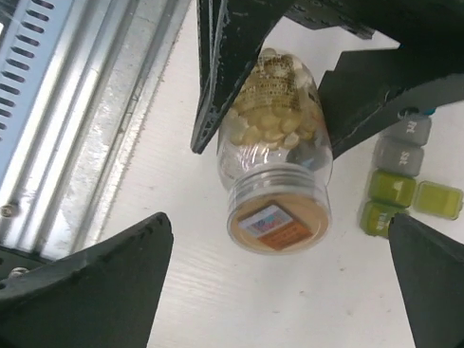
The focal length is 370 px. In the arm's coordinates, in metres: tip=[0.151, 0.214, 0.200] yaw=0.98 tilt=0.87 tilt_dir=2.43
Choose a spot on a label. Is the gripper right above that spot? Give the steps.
Label: pixel (271, 225)
Where the gripper would land: (281, 221)
Offset right in the image ≈ -0.005 m
Offset up in the image ≈ 0.000 m
Image right, in the arm's axes = (cos(yaw), sin(yaw)) = (cos(0.98), sin(0.98)) = (0.557, 0.830)
Image up, in the arm's axes = (-sin(yaw), cos(yaw)) = (-0.830, 0.557)
Move = offset right × image right + offset up × image up = -0.005 × (0.557, 0.830) + 0.000 × (-0.830, 0.557) = (-0.003, -0.004) m
Goal = tip + move = (0.151, 0.214) + (-0.003, -0.004) = (0.148, 0.210) m
Distance to move = √((-0.003)² + (-0.004)²) = 0.005 m
Lined up (within 0.02 m)? 0.005 < 0.02, so yes
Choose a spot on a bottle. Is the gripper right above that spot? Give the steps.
Bottle: pixel (274, 141)
Where the gripper would land: (281, 221)
Offset right in the image ≈ -0.003 m
Offset up in the image ≈ 0.032 m
Image right, in the arm's axes = (cos(yaw), sin(yaw)) = (cos(0.98), sin(0.98)) = (0.557, 0.830)
Image up, in the arm's axes = (-sin(yaw), cos(yaw)) = (-0.830, 0.557)
Move = offset right × image right + offset up × image up = -0.003 × (0.557, 0.830) + 0.032 × (-0.830, 0.557) = (-0.028, 0.015) m
Goal = tip + move = (0.151, 0.214) + (-0.028, 0.015) = (0.123, 0.229) m
Distance to move = √((-0.028)² + 0.015²) = 0.032 m
Lined up (within 0.02 m)? 0.032 ≥ 0.02, so no
